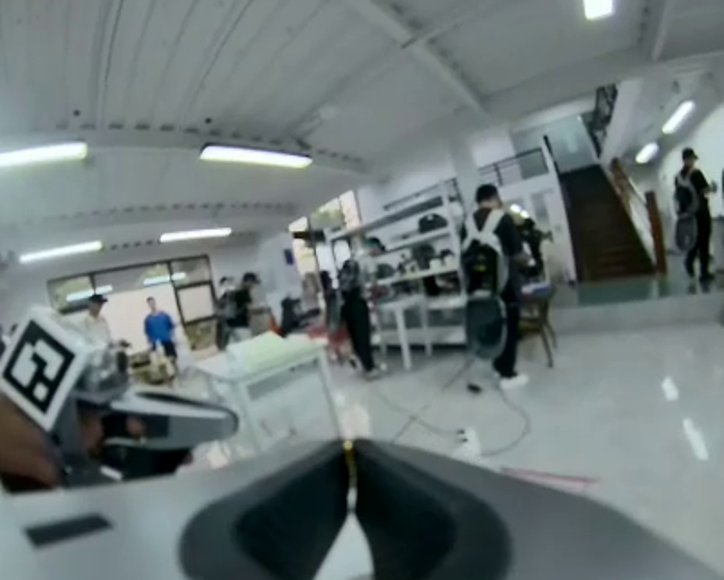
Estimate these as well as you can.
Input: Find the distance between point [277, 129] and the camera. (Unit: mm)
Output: about 2714 millimeters
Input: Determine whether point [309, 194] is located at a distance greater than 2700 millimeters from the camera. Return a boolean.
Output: true
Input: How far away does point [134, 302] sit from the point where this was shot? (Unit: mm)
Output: about 4694 millimeters
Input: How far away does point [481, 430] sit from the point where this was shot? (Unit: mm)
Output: about 1495 millimeters
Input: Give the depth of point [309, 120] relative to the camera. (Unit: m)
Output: about 2.421 meters
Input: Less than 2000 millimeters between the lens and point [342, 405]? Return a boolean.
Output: false
